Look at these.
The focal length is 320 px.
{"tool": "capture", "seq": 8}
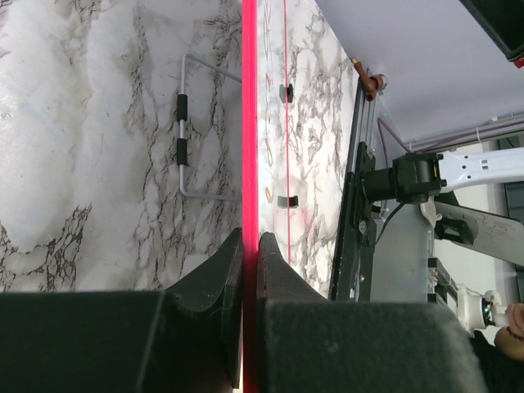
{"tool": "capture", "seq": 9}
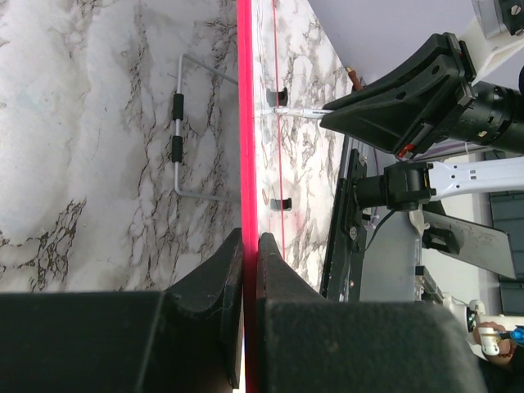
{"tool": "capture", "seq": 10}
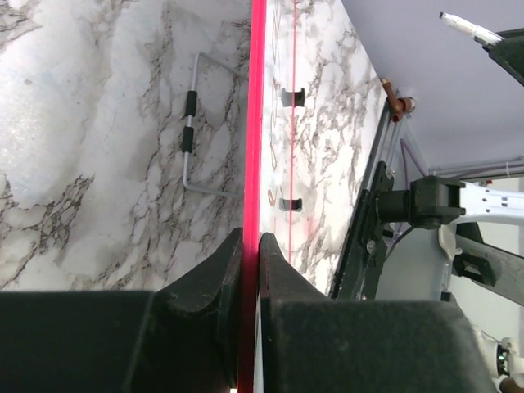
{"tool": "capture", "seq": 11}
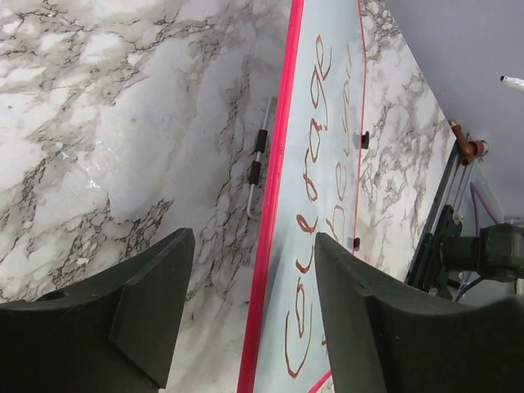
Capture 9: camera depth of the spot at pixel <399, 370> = 3.5 cm
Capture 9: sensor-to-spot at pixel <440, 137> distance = 29.7 cm
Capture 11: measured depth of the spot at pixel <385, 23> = 57.8 cm
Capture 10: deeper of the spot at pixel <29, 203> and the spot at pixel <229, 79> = The spot at pixel <229, 79>
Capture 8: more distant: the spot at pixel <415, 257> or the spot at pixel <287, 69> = The spot at pixel <415, 257>
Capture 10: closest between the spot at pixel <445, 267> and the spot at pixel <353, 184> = The spot at pixel <353, 184>
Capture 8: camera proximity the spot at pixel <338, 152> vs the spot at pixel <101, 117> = The spot at pixel <101, 117>
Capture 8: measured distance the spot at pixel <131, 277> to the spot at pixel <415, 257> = 80.8 cm
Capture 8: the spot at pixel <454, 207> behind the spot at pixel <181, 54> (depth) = 81.3 cm
